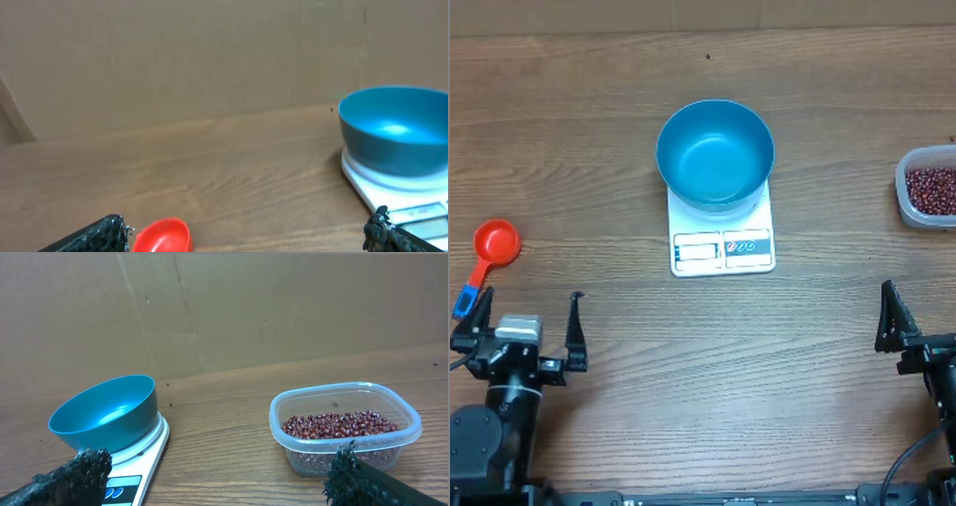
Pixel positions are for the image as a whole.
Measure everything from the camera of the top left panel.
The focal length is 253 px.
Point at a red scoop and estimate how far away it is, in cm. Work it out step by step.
Position in the image: (161, 247)
Edge pixels: (133, 248), (192, 248)
Apparent span = 192 - 133 = 59 px
Physical span ≈ 6.5 cm
Distance from the camera = focal length × physical span / apparent span = 253 × 6.5 / 59 = 27.9 cm
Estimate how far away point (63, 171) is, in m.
0.479
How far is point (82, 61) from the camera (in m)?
0.526
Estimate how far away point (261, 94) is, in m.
0.599
